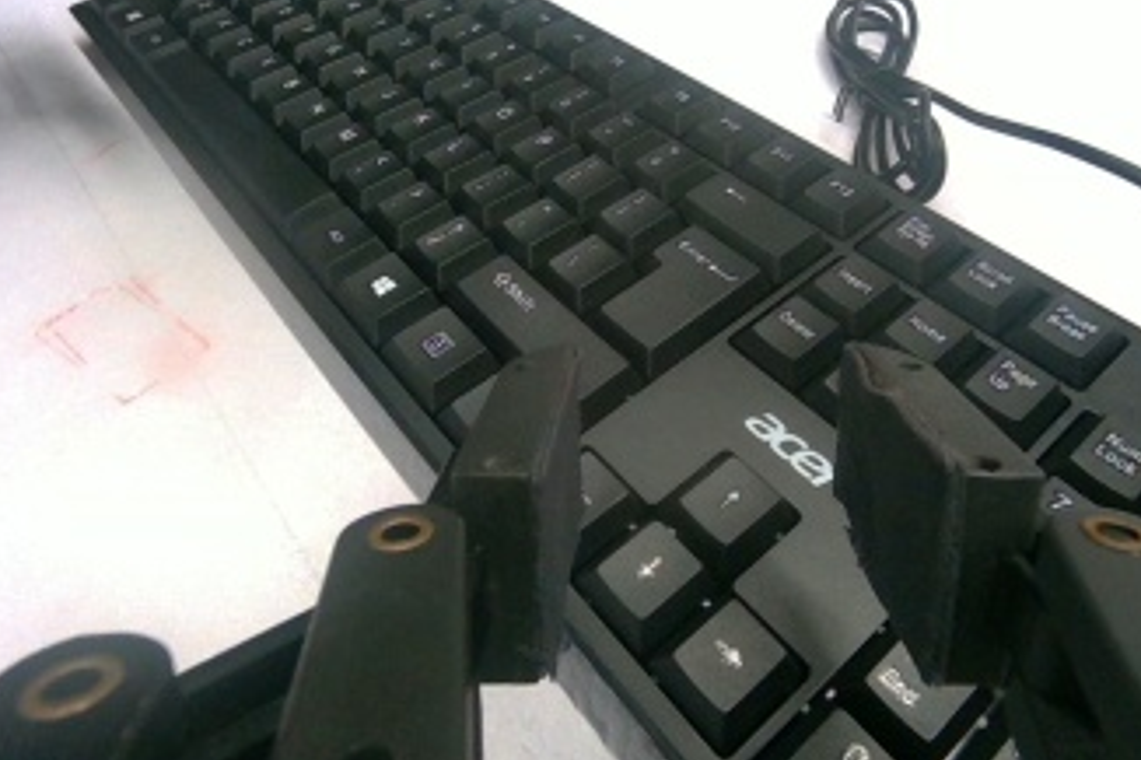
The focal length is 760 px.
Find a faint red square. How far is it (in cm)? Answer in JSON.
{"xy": [131, 344], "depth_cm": 19.0}
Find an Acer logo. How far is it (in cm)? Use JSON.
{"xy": [810, 464], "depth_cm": 14.2}
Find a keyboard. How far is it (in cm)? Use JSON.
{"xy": [502, 194], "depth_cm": 18.9}
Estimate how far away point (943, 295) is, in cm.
16.5
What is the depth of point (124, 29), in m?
0.262
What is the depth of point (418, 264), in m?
0.181
